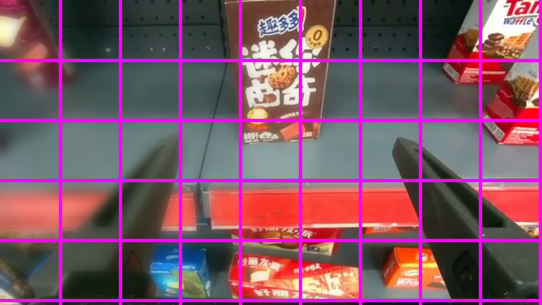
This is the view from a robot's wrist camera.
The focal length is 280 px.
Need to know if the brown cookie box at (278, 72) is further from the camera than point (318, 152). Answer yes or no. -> no
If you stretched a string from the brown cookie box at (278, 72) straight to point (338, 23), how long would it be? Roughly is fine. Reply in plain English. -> Around 25 centimeters.
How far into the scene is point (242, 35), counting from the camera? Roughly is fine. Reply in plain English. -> Depth: 23 centimeters.
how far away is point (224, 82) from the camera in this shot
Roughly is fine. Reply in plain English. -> 41 centimeters.
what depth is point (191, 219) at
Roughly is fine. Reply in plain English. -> I'd estimate 27 centimeters.
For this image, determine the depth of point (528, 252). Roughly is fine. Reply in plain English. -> Close to 7 centimeters.
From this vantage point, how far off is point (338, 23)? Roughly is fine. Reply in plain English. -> Somewhere near 43 centimeters.
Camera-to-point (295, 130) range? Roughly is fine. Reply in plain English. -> The camera is 30 centimeters from point (295, 130).
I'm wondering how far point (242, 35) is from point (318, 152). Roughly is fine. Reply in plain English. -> About 14 centimeters.
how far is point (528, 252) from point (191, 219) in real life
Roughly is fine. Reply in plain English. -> Around 25 centimeters, point to point.
